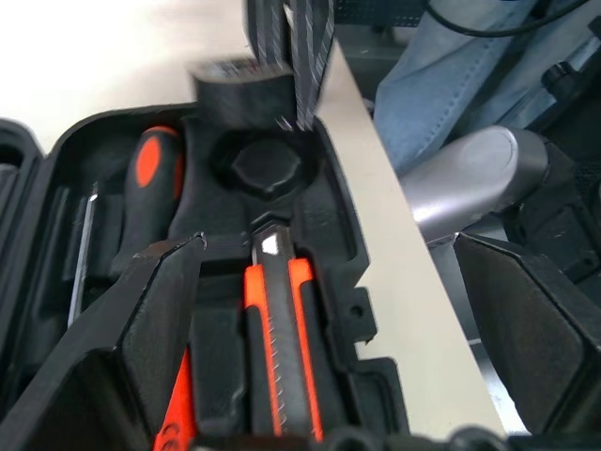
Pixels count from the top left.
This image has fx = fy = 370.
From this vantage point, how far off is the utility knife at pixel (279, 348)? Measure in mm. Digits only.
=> 142
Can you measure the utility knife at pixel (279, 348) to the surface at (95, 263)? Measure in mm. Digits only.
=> 90
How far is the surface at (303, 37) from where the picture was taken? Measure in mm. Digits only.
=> 135
